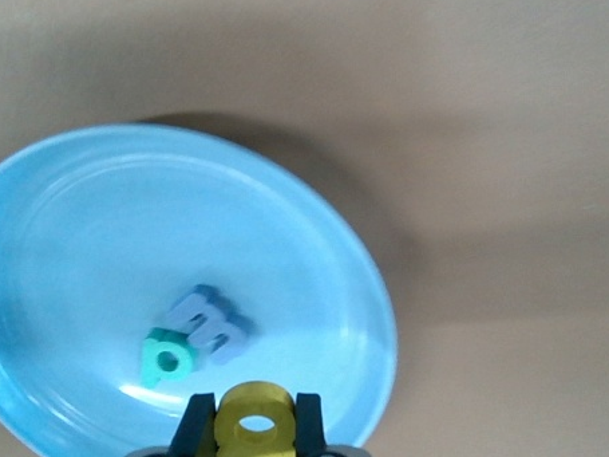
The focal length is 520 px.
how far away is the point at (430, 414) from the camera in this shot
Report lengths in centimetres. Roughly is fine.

The depth of the point at (430, 414) is 26cm.

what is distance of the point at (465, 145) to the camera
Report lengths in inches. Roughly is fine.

Seen from the camera, the point at (465, 145) lies at a depth of 8in.

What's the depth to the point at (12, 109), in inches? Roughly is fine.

The estimated depth of the point at (12, 109) from the camera is 8in.

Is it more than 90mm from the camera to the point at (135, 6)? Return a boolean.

True

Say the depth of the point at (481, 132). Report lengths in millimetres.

The z-distance from the camera to the point at (481, 132) is 197mm.

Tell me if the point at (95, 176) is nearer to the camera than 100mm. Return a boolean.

False

